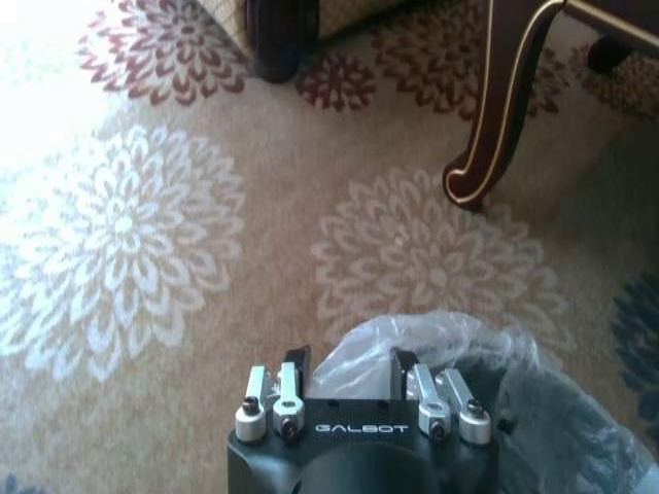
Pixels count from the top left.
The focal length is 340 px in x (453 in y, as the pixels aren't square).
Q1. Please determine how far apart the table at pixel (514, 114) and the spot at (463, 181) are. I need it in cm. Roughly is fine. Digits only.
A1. 13

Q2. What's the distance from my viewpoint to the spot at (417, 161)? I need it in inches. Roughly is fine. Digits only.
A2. 31

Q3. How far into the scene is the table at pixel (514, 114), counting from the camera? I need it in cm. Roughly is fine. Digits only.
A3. 54

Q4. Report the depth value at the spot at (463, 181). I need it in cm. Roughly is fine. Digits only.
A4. 64

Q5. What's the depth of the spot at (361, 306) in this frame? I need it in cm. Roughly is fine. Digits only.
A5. 59

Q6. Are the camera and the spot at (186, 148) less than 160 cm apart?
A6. yes

